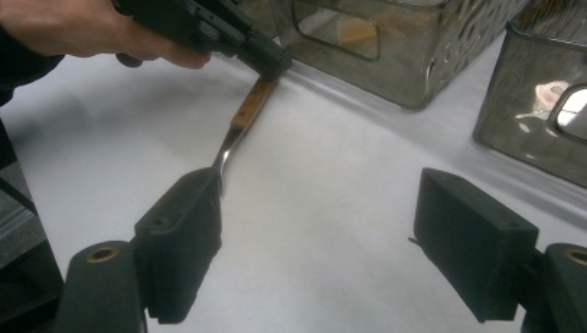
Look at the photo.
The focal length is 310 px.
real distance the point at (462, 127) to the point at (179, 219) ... 0.203 meters
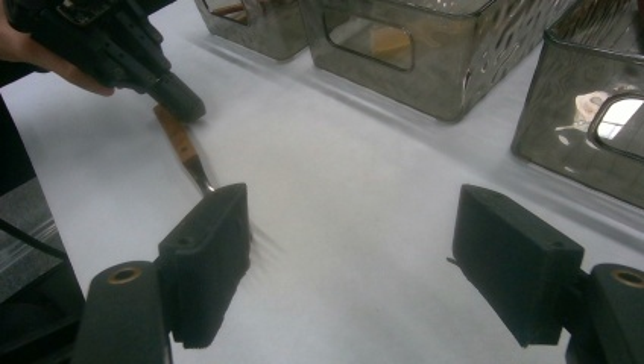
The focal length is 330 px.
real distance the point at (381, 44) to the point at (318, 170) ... 0.138 meters
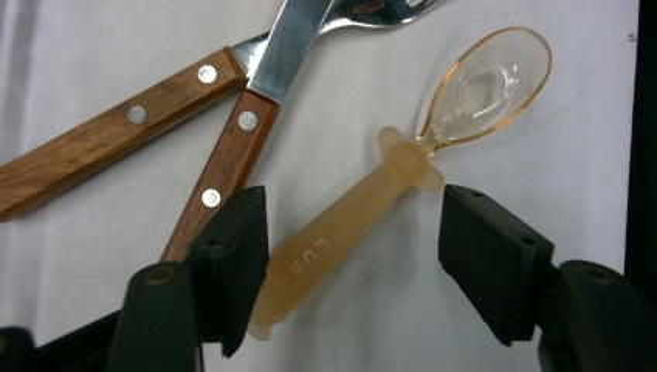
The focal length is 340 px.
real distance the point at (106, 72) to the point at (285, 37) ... 0.069 meters
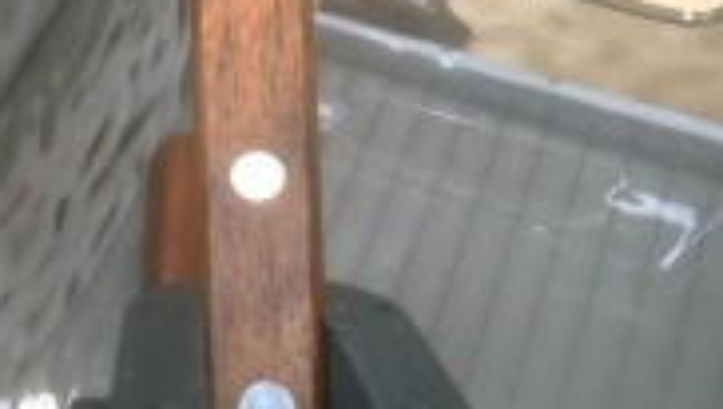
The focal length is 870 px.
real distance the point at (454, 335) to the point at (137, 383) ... 0.136 meters
